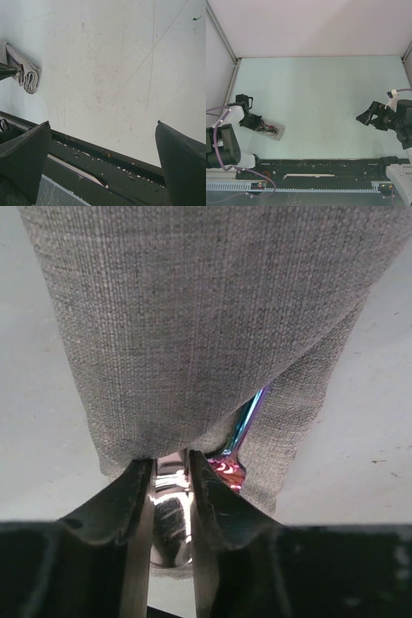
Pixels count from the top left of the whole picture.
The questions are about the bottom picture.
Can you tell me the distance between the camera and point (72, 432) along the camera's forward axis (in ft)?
0.505

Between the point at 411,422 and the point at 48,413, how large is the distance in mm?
184

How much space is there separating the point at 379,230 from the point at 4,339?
107mm

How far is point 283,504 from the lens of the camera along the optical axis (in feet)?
0.846

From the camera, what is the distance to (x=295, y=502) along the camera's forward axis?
25.8 cm

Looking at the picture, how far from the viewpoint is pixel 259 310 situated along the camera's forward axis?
0.296ft

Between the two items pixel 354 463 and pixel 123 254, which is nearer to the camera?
pixel 123 254

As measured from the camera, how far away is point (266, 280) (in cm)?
8.5

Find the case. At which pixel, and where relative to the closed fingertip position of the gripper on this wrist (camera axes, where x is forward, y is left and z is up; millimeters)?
[206,317], offset (-59, -13, 41)

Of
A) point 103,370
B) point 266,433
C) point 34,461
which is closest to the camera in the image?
point 103,370

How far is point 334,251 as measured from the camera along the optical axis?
81 millimetres

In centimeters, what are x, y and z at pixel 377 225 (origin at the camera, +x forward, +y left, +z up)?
(8.0, -3.5, 3.9)

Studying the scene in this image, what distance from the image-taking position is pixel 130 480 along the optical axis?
0.105m

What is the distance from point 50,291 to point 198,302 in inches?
1.39

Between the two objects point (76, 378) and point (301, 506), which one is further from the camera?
point (301, 506)

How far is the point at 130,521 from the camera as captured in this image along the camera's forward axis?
0.076 meters

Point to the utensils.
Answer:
(172, 508)

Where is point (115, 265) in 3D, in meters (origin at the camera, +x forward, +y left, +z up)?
(0.076, 0.019, 0.031)
